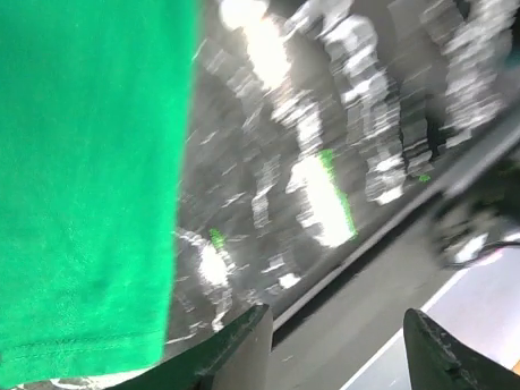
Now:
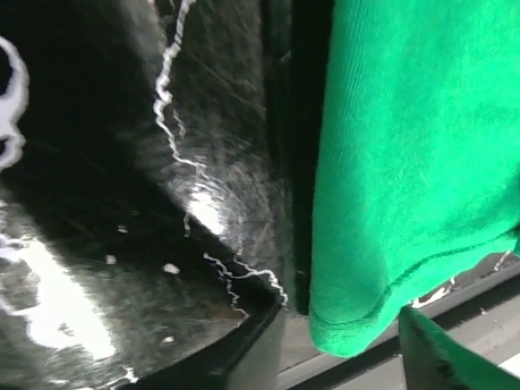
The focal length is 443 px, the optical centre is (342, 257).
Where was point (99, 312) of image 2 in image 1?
out of view
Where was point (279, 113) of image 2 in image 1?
out of view
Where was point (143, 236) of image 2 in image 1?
out of view
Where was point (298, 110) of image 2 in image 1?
out of view
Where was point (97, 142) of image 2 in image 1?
out of view
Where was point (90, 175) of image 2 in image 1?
out of view
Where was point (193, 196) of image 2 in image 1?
out of view
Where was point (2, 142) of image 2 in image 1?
out of view
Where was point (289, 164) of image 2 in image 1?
out of view
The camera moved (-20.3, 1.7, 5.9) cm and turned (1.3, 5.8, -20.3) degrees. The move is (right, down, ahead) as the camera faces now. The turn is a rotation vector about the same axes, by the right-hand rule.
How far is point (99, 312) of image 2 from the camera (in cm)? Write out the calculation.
In image 1: out of view, so can't triangulate
Depth by eye: about 11.1 cm
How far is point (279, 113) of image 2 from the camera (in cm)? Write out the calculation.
In image 1: out of view, so can't triangulate
Depth by eye: about 9.7 cm
